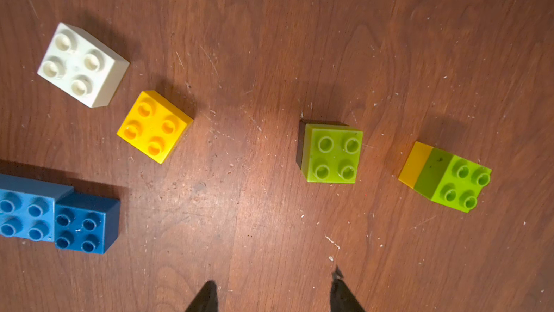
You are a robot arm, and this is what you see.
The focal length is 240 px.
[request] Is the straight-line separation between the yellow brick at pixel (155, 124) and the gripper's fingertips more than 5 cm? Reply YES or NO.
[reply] YES
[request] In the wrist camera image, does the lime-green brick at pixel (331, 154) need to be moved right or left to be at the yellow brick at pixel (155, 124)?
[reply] left
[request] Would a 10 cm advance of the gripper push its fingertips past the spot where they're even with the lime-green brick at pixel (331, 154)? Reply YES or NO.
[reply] YES
